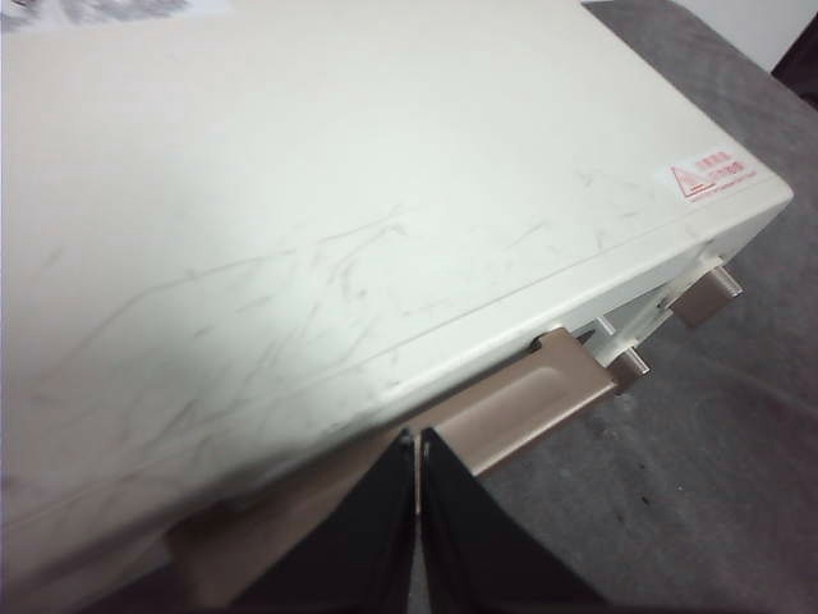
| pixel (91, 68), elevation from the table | 0 cm |
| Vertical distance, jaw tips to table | 2 cm |
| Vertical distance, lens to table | 14 cm |
